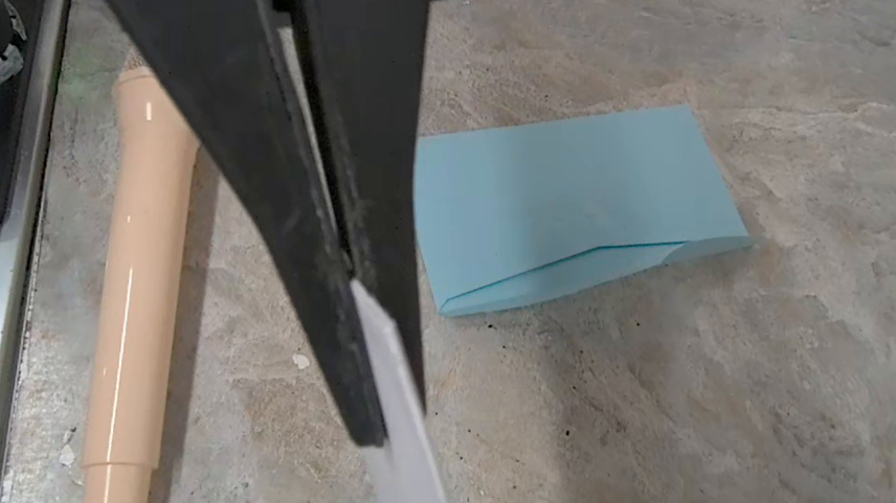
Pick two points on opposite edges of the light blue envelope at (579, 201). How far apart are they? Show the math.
Real size ~ 11.3 cm
Edge pixels: (569, 119), (590, 285)
Size in the image = sqrt((590 - 569)**2 + (285 - 119)**2) = 167 px
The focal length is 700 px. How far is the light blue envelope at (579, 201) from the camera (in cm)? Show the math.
Depth = focal length * real size / size in the image = 700 * 11.3 / 167 = 47.4 cm
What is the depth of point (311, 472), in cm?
34.7
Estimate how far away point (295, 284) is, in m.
0.090
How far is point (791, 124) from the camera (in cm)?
52.8
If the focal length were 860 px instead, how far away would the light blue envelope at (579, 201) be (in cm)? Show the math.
Depth = focal length * real size / size in the image = 860 * 11.3 / 167 = 58.2 cm
